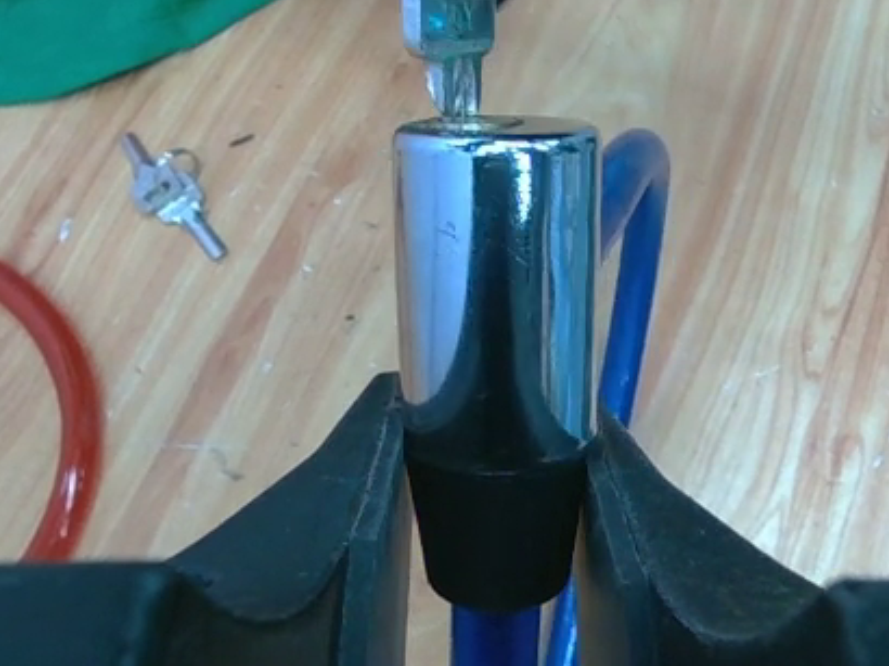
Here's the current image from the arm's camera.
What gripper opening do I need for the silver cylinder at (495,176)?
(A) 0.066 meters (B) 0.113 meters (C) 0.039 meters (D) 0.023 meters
D
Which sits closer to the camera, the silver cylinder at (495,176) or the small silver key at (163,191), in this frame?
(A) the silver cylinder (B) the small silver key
A
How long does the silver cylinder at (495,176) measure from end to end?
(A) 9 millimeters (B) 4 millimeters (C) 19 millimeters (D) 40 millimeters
D
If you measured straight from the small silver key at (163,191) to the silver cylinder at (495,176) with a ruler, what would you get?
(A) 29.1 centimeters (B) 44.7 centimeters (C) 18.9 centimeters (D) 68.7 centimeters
A
